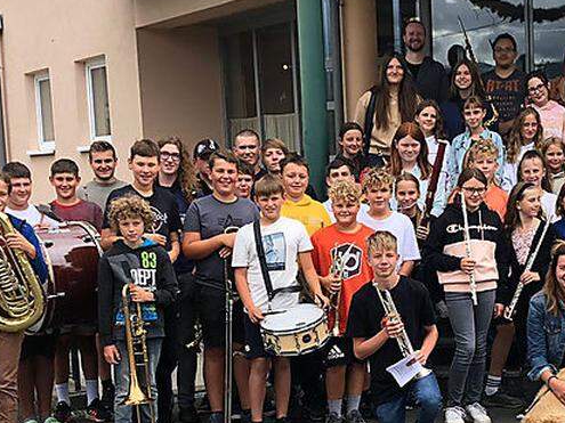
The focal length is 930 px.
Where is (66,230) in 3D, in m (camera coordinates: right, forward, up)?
(-1.25, 5.81, -0.11)

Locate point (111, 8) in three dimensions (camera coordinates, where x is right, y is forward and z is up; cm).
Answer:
(-236, 1345, 285)

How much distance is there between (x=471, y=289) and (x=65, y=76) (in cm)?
1037

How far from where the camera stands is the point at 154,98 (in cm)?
1294

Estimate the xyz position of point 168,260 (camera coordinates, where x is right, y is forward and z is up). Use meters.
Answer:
(-0.64, 5.62, -0.28)

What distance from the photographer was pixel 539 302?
5.39m

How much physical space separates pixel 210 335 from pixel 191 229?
67 cm

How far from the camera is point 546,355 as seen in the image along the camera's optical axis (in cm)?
537

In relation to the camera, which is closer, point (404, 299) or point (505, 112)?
point (404, 299)

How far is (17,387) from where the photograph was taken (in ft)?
19.2

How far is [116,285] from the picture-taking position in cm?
543

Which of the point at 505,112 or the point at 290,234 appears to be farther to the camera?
the point at 505,112

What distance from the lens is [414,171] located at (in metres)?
6.64

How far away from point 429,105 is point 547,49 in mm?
2470

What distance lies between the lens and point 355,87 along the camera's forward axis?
9225mm

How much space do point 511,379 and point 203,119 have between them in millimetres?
7824

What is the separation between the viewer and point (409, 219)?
5.90 meters

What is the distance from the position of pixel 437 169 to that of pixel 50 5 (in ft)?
31.1

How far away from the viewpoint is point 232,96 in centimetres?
1346

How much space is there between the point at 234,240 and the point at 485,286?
155 cm

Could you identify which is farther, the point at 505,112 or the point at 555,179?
the point at 505,112
